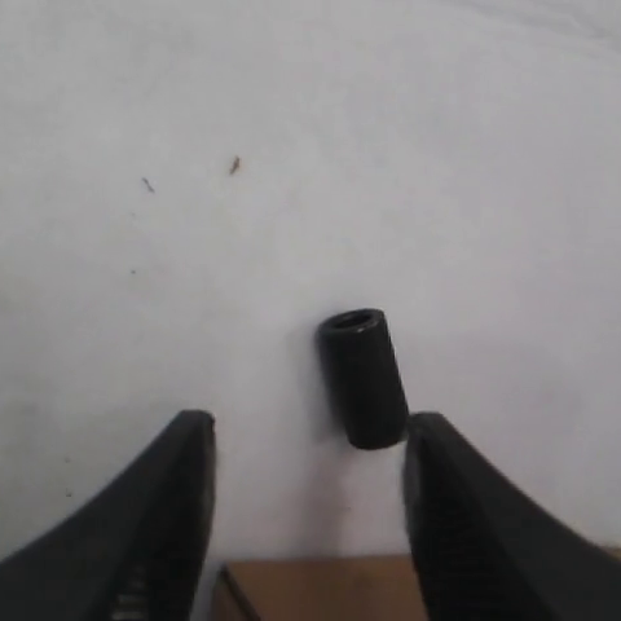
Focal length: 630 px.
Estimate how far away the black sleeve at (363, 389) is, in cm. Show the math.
Real span ≈ 3.8 cm
Opposite edges: (345, 311), (378, 448)
Span in pixels = sqrt((378 - 345)^2 + (448 - 311)^2) = 141 px
Distance from the camera = focal length * real span / span in pixels = 630 * 3.8 / 141 = 17.0 cm
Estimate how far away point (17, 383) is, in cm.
14.5
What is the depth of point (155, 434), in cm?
15.9
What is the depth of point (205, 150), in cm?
15.9
